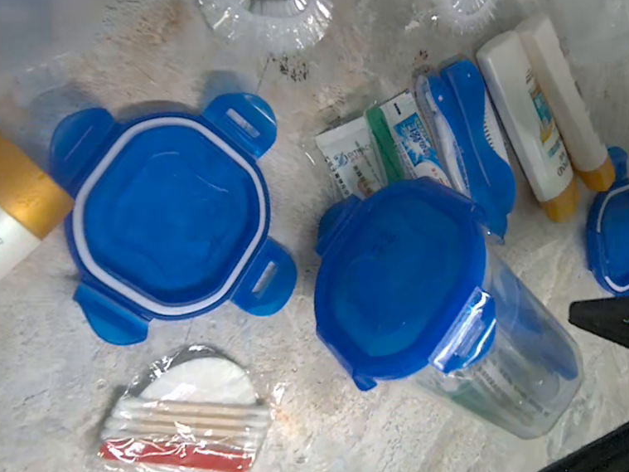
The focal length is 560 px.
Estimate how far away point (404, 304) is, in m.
0.23
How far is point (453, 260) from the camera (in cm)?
22.3
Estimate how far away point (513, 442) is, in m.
0.38
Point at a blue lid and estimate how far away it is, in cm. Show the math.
Pixel: (402, 243)
Edges: (384, 189), (416, 370)
Size in the image = √((416 - 384)² + (370 - 189)²) = 184 px
Real size ≈ 7.3 cm
Depth = focal length × real size / size in the image = 560 × 7.3 / 184 = 22.2 cm
